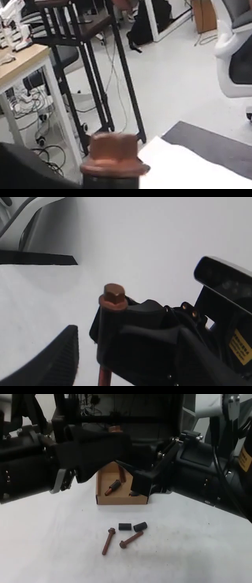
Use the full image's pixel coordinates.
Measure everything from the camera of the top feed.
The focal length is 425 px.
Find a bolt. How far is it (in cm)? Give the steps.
Position in the image: (114, 155)
Endpoints: (114, 177), (117, 133)
Apparent size = sqrt((117 - 114)^2 + (177 - 133)^2) = 44 px
True size: about 1.2 cm
Distance = focal length * true size / apparent size = 425 * 1.2 / 44 = 11.6 cm
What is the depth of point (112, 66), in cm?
309.4
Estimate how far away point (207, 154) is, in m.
0.717
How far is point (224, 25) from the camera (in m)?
1.278
